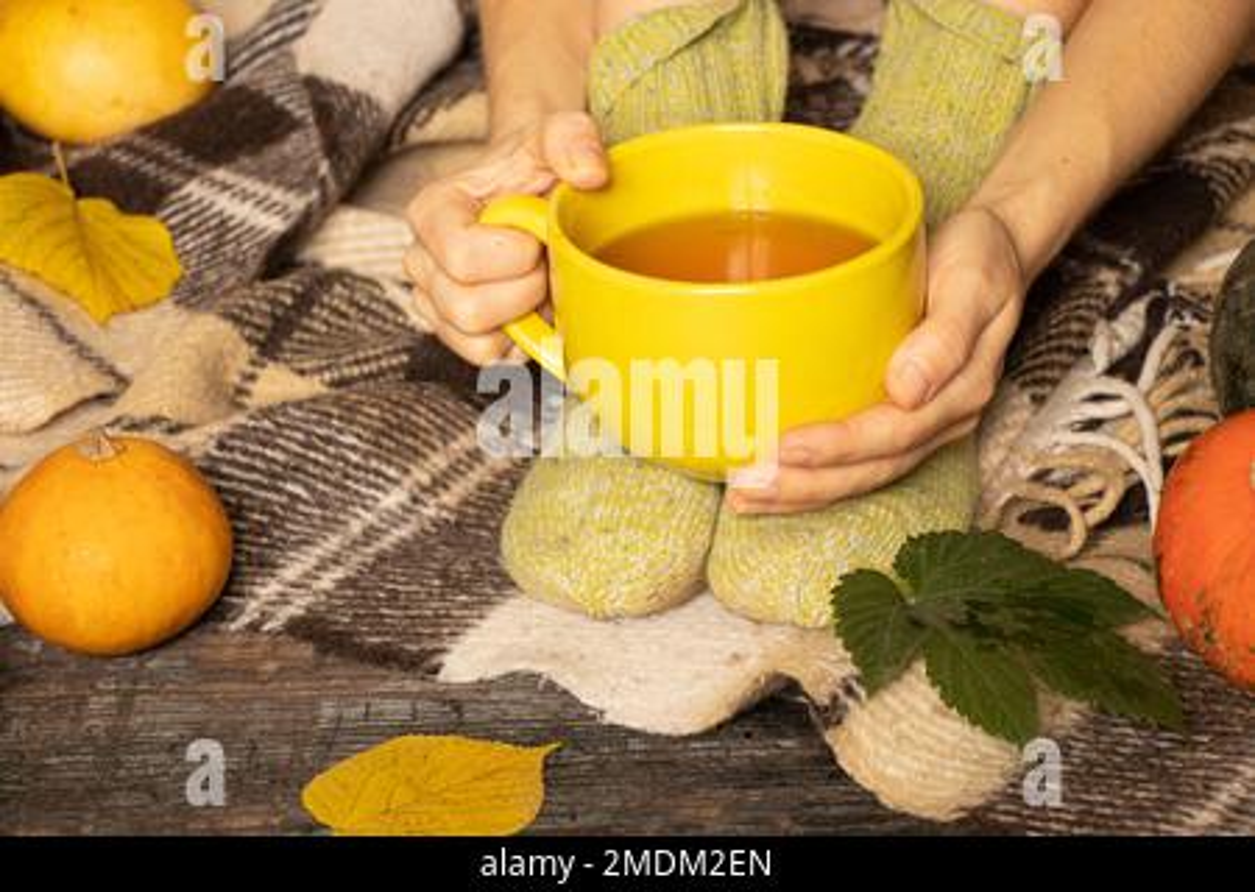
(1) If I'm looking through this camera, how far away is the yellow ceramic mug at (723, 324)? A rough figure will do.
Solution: Approximately 0.99m
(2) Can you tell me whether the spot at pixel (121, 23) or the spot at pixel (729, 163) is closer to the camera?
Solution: The spot at pixel (729, 163)
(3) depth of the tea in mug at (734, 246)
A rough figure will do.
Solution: Approximately 1.05m
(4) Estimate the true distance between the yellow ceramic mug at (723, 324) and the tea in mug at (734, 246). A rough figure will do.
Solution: Approximately 0.07m
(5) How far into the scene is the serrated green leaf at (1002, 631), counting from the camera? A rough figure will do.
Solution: Approximately 1.04m
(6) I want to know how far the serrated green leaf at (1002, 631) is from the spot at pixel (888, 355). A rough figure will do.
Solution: Approximately 0.11m
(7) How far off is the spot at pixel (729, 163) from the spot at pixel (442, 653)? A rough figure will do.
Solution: Approximately 0.21m
